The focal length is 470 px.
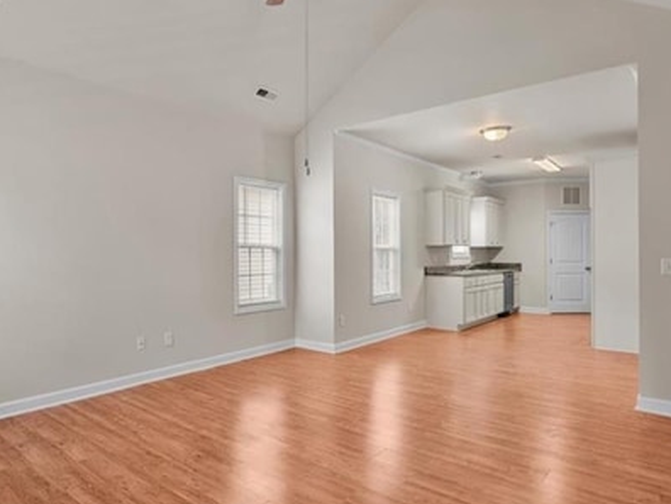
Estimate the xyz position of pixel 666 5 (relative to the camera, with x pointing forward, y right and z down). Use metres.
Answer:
(4.09, 2.48, -1.90)

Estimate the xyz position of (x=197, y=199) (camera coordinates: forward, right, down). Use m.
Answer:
(5.06, -1.55, -0.59)

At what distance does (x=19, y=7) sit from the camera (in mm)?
3091

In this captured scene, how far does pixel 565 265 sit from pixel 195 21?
9055 mm

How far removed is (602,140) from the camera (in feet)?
23.2

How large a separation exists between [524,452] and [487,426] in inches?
18.0

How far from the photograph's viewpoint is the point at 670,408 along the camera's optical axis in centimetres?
420

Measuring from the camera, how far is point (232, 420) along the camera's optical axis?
143 inches

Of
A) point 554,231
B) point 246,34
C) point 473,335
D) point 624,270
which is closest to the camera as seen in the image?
point 246,34

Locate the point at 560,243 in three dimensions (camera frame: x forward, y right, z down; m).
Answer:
(10.61, 4.43, -0.19)

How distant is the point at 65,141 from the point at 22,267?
1155 millimetres

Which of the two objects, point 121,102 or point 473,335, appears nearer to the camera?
point 121,102

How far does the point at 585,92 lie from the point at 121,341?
506cm

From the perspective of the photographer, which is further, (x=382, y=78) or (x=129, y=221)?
(x=382, y=78)

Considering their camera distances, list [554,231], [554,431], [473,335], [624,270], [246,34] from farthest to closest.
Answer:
[554,231] > [473,335] > [624,270] > [246,34] > [554,431]

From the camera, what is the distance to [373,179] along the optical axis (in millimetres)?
6939

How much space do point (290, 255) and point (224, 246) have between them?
3.75 feet

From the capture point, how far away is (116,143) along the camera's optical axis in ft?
13.9

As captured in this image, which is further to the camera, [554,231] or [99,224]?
[554,231]

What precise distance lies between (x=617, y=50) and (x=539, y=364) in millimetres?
3324

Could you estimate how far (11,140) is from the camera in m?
3.44

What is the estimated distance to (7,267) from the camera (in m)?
3.45

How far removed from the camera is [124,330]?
4.34 metres
